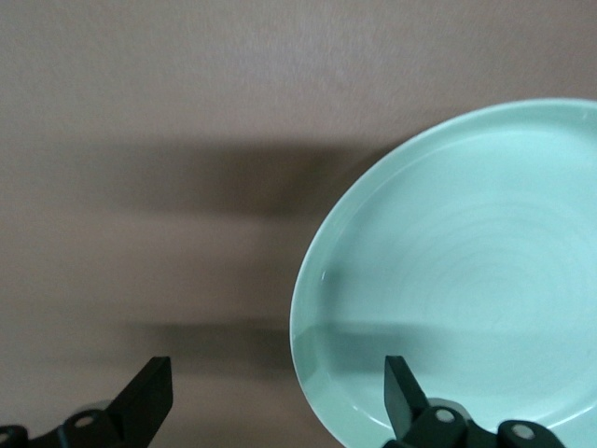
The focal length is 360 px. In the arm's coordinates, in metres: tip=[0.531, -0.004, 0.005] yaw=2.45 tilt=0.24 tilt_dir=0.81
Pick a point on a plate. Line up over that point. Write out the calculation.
Plate: pixel (452, 261)
Where the gripper would land: (280, 351)
Error right in the picture ≈ 0.077 m
Error up in the picture ≈ 0.046 m
Picture right, in the arm's axes = (cos(yaw), sin(yaw)) = (cos(2.45), sin(2.45)) = (-0.770, 0.638)
Picture up, in the arm's axes = (-sin(yaw), cos(yaw)) = (-0.638, -0.770)
Move = error right * picture right + error up * picture up = 0.077 * (-0.770, 0.638) + 0.046 * (-0.638, -0.770) = (-0.089, 0.014) m
Target = tip + move = (0.531, -0.004) + (-0.089, 0.014) = (0.442, 0.010) m
Length of the move = sqrt((-0.089)^2 + 0.014^2) = 0.090 m
Lined up before moving (within 0.02 m)? 0.090 >= 0.02, so no
